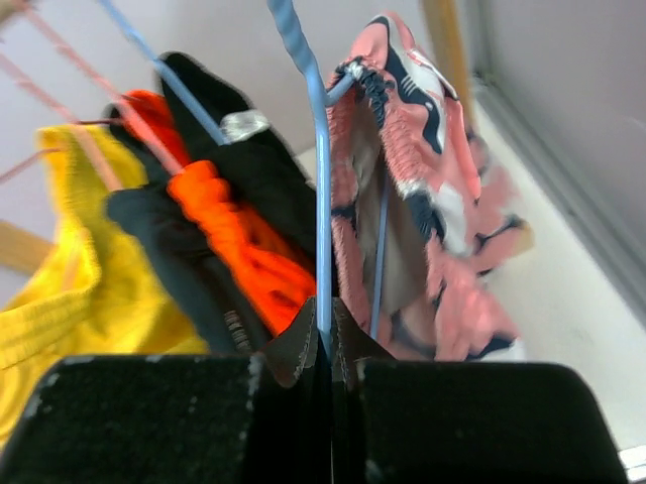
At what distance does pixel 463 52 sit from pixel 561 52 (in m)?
0.214

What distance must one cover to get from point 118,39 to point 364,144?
2.167 feet

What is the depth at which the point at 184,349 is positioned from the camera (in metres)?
0.522

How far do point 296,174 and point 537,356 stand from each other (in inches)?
15.85

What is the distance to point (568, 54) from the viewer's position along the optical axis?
1.645 feet

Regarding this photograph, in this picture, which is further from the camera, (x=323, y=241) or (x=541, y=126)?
(x=541, y=126)

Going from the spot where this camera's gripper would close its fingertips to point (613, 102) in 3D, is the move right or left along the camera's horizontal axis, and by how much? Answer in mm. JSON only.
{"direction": "right", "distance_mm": 327}

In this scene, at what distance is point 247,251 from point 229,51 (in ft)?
1.877

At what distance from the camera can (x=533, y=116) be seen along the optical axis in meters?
0.650

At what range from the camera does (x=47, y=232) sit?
3.270 ft

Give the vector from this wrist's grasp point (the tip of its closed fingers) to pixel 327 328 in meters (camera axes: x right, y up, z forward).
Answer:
(0.001, -0.005, -0.045)

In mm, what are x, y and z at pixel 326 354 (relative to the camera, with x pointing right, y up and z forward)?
(0, -25, 90)

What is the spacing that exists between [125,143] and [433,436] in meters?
0.526

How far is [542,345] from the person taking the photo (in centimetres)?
50.6

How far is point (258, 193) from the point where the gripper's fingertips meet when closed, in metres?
0.155

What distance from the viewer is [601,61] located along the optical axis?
1.429 feet

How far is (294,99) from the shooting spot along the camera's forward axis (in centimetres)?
81.7

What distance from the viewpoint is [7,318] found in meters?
0.363

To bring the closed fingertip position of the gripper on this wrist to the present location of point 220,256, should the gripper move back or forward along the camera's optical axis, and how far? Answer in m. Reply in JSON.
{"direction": "forward", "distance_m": 0.152}

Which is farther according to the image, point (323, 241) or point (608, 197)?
point (608, 197)

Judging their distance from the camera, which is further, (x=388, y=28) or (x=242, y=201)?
(x=242, y=201)

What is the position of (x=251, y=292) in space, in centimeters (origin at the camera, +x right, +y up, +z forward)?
(-5.3, -3.3, 27.6)

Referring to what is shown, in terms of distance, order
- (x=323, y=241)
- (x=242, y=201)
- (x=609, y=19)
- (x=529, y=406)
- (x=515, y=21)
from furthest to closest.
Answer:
(x=515, y=21) → (x=609, y=19) → (x=242, y=201) → (x=323, y=241) → (x=529, y=406)

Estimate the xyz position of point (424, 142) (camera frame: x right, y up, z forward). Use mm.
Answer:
(46, 49, 188)

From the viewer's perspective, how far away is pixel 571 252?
53.7 cm

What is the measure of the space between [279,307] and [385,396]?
0.255 meters

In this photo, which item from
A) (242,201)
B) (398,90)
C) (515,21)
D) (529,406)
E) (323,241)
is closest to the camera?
(529,406)
